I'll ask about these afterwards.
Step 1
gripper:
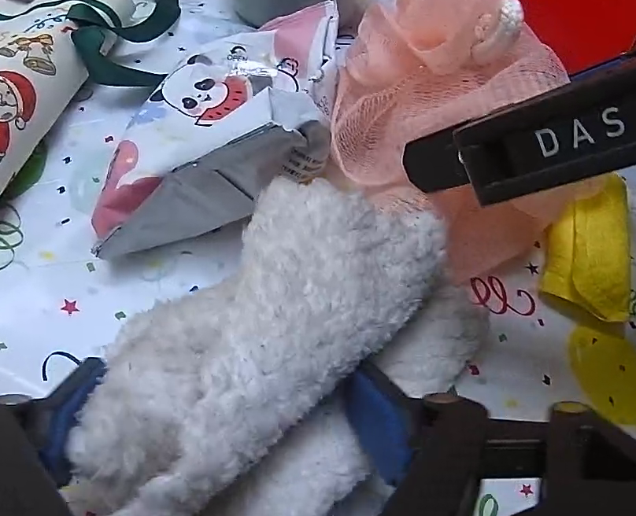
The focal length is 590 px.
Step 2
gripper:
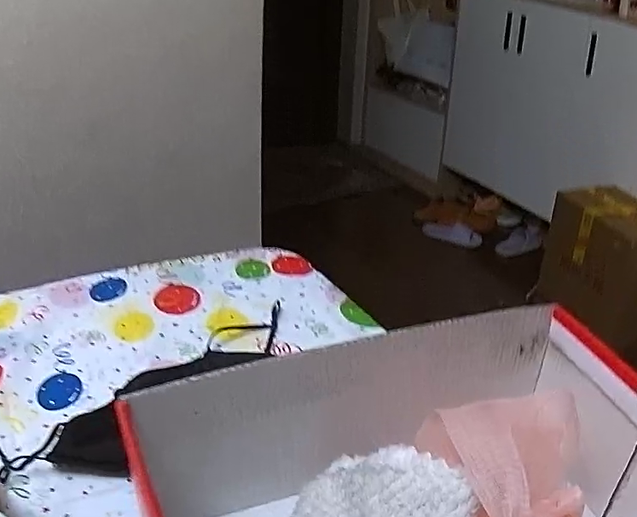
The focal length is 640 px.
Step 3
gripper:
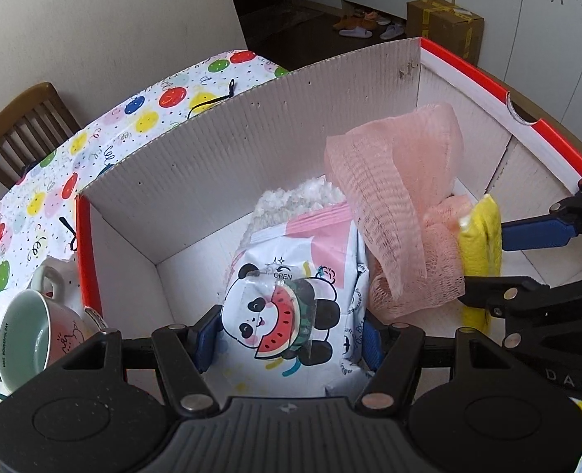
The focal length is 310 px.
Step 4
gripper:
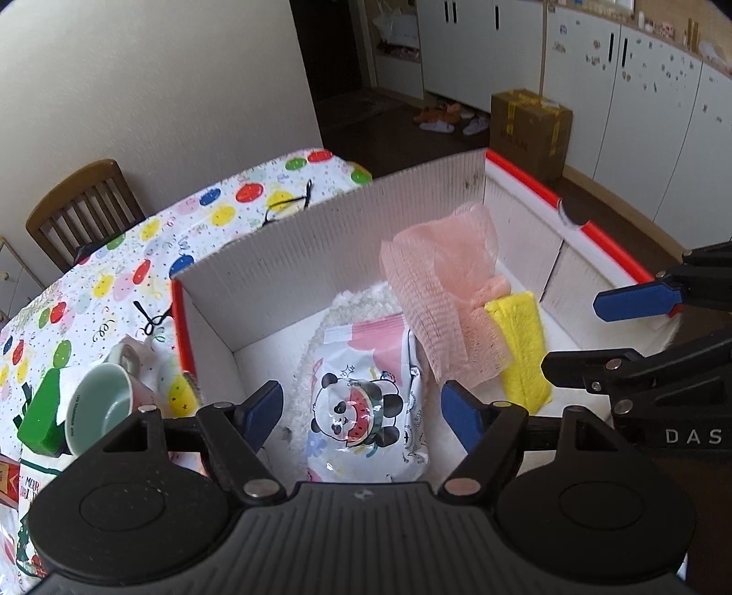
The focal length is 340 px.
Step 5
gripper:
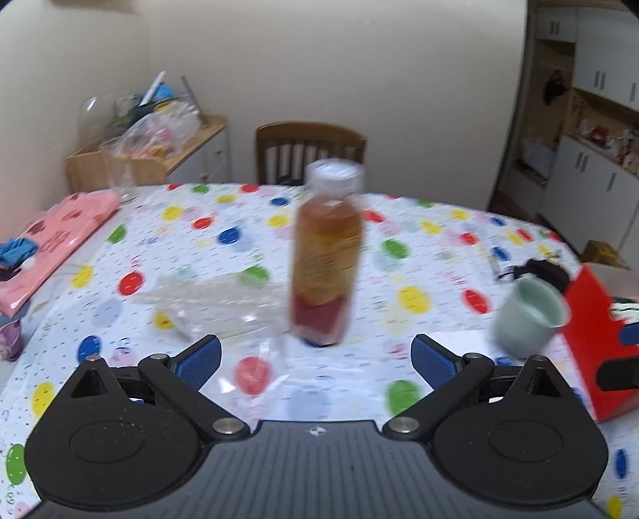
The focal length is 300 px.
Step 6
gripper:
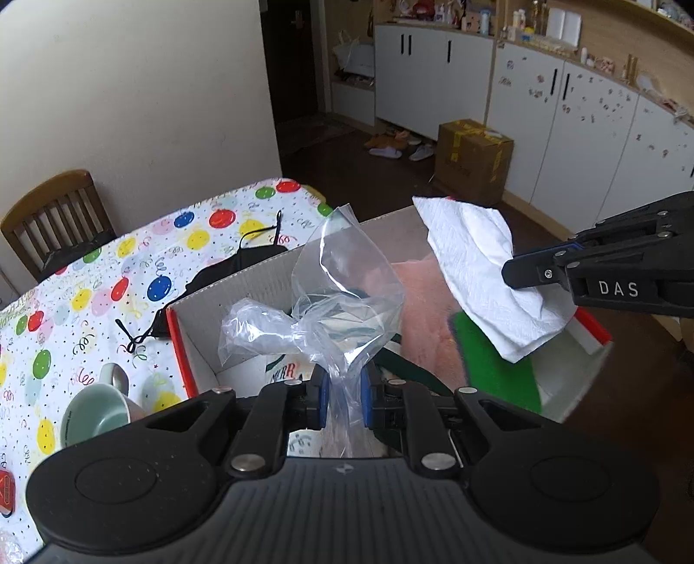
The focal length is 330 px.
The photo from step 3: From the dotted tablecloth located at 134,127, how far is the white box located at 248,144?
258 mm
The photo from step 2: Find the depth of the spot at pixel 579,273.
1757 mm
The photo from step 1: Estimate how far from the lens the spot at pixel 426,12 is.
187 mm
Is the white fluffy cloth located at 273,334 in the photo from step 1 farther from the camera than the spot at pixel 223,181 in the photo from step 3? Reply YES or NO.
NO
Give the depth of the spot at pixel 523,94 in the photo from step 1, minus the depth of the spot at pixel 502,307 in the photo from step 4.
-36 mm
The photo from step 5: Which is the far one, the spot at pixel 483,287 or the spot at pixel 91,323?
The spot at pixel 483,287
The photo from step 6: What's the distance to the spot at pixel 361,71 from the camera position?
2224 mm
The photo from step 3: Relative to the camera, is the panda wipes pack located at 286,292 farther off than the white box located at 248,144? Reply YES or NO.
NO
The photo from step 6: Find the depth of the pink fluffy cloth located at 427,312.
229 mm
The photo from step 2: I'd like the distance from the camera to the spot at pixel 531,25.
2059 mm
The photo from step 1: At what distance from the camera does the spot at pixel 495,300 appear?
212 mm
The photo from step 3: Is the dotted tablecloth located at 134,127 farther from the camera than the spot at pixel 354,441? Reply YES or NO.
YES
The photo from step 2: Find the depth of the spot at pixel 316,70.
3047 mm
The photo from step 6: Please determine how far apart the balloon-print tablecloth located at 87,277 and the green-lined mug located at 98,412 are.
290 mm
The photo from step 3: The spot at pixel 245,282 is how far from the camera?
131 mm
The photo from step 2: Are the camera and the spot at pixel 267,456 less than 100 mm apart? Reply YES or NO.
NO
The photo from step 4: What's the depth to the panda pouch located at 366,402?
200 mm
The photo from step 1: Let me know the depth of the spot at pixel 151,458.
109 mm
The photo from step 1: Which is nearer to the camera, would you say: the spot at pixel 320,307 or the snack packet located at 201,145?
The spot at pixel 320,307
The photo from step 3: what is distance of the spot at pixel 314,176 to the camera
254 mm
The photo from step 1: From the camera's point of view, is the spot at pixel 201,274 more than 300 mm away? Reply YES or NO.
NO
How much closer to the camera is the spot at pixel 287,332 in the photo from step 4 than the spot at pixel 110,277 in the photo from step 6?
96 mm
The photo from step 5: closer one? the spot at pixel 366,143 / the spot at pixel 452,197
The spot at pixel 366,143
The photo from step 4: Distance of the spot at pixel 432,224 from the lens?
225 mm
